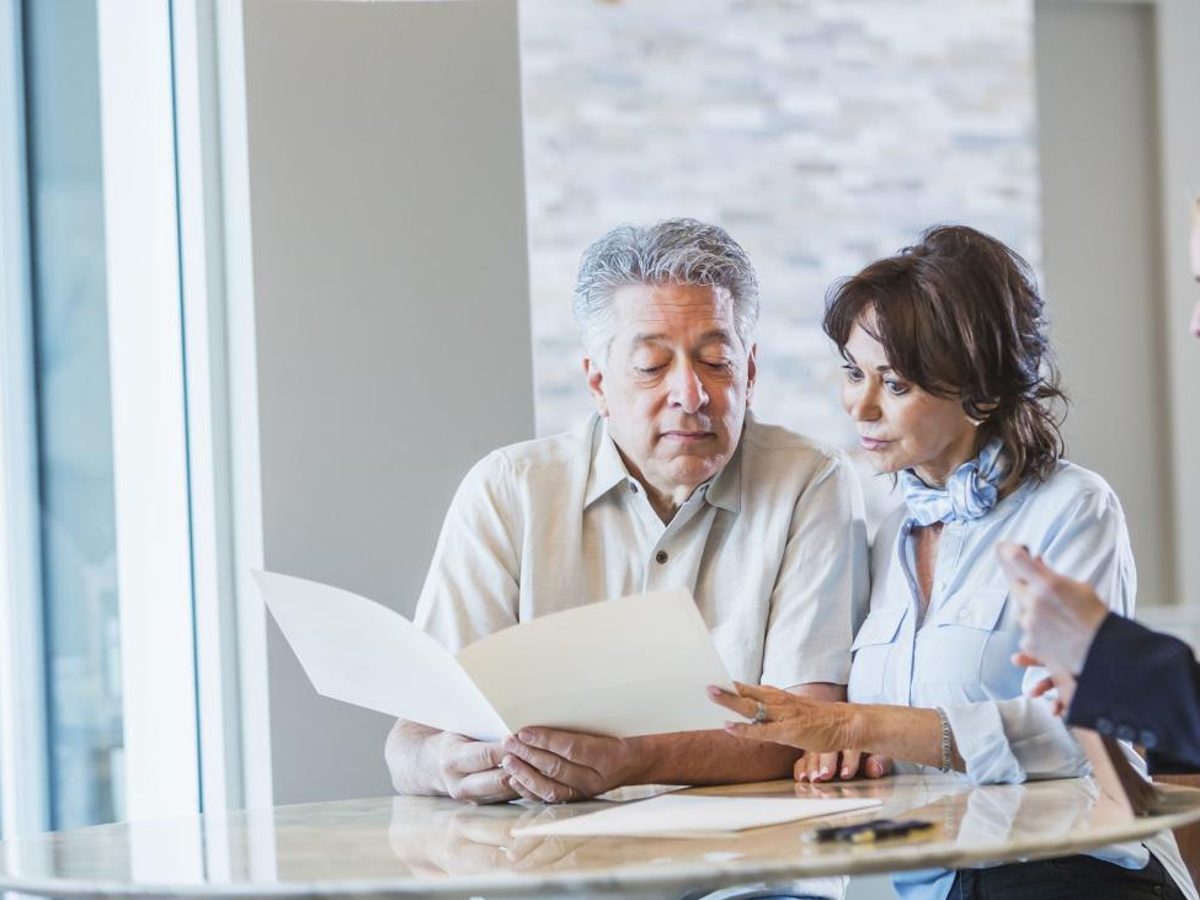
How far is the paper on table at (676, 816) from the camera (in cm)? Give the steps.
Edge pixels: (516, 834), (880, 802)
Real size ~ 28.9 cm
Size in pixels = sqrt((880 - 516)**2 + (834 - 802)**2) = 365 px
Focal length ~ 3690 px
Distance from the camera = focal length * real size / size in pixels = 3690 * 28.9 / 365 = 292.2 cm
